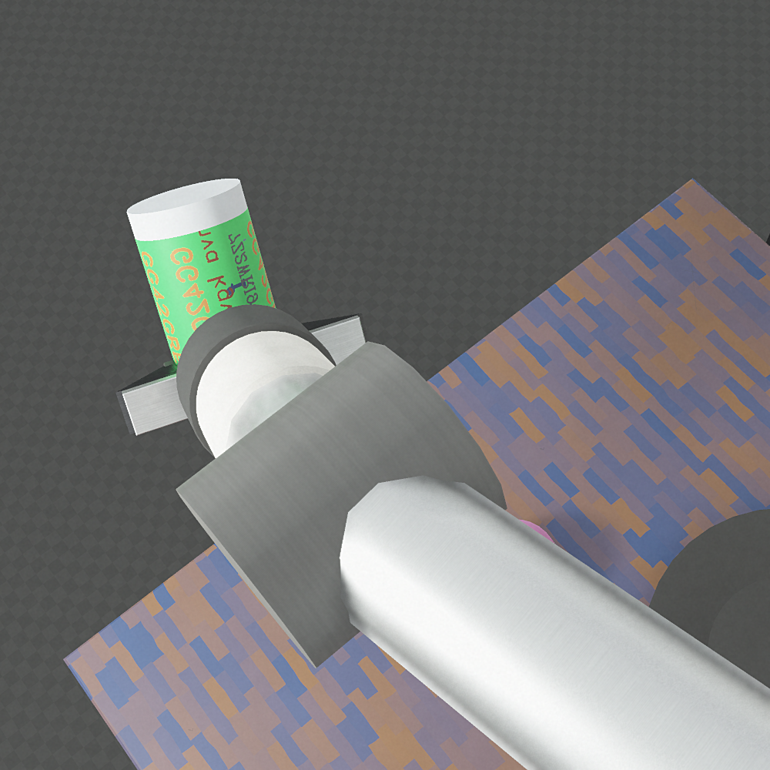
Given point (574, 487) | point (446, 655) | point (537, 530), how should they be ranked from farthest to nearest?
point (574, 487) → point (537, 530) → point (446, 655)

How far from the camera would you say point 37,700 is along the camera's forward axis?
60.44 inches

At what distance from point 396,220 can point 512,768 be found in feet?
3.497

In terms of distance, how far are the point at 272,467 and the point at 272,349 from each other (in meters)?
0.128

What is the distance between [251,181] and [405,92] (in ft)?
0.943

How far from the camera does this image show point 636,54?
1.891 metres

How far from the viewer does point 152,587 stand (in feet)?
5.204

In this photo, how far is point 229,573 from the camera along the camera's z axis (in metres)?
0.950

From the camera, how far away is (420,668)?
1.306 ft

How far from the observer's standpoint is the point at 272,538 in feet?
1.339

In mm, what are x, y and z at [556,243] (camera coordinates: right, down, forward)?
(255, -210, 1759)

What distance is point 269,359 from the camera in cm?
52.7

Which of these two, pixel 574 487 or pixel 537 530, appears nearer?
pixel 537 530

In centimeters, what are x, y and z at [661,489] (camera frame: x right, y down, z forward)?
(22.3, 8.4, 95.4)

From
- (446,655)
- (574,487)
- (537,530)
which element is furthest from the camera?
(574,487)

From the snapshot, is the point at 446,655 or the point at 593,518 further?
the point at 593,518

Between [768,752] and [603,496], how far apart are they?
0.629 metres

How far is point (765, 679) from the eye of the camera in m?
0.884

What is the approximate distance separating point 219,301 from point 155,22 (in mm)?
1485

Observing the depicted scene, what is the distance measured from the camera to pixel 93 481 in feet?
5.428

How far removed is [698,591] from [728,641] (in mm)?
43

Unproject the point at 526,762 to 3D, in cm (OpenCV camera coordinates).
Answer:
(4.5, 12.0, 37.5)
